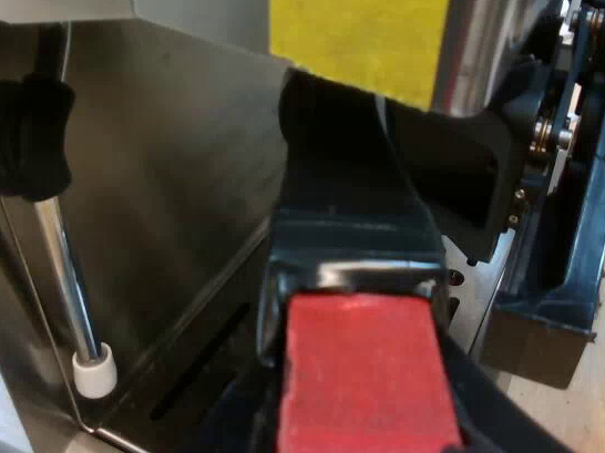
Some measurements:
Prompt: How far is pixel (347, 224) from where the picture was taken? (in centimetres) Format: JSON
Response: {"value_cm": 9.3}

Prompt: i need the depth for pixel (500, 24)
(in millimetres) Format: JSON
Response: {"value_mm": 73}

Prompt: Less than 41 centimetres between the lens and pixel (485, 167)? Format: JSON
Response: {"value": true}

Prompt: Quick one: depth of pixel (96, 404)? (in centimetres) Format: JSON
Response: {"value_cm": 24.3}

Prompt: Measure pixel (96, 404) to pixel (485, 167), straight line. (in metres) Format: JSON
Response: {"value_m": 0.159}

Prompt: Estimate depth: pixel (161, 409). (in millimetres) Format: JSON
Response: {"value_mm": 252}

